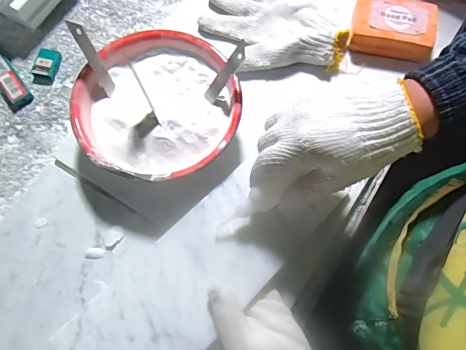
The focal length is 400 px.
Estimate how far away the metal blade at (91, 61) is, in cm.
39.9
